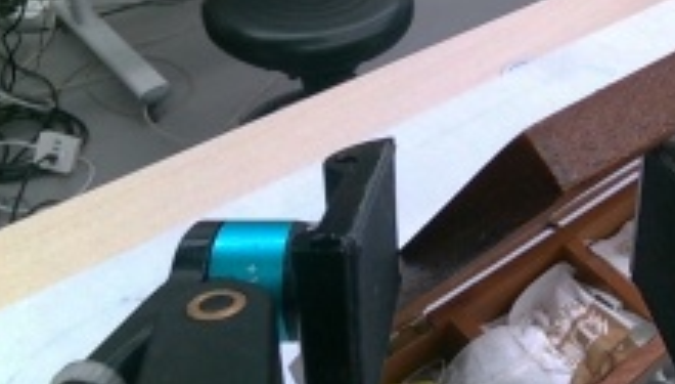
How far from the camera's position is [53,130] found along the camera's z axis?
1.50 m

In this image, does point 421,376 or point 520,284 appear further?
point 520,284

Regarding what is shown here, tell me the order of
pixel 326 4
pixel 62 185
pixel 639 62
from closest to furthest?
1. pixel 639 62
2. pixel 326 4
3. pixel 62 185

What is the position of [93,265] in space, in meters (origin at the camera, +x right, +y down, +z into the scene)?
(-0.124, 0.038, 0.376)

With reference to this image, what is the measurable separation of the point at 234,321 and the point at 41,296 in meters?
0.31

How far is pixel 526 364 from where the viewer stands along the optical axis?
0.23 metres

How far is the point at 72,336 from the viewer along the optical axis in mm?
327

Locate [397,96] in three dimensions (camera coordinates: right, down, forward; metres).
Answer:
(0.044, -0.067, 0.469)

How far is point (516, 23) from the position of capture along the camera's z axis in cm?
53.5

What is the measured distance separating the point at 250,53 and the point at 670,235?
0.91 metres

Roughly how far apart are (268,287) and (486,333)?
0.586 feet

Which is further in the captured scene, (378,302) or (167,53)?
(167,53)

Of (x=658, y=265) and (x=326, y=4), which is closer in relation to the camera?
(x=658, y=265)

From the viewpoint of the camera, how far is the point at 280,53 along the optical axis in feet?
3.11

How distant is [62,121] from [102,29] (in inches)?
11.23

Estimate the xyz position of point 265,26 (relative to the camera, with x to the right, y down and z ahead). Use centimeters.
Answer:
(-9.4, -22.9, 94.7)

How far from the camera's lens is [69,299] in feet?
1.13

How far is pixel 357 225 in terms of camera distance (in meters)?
0.08

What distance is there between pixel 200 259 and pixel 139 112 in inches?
60.26

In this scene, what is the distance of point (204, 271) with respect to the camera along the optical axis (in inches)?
3.31

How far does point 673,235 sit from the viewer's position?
3.54 inches

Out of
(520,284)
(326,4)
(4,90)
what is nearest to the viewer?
(520,284)

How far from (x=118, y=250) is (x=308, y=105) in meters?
0.16
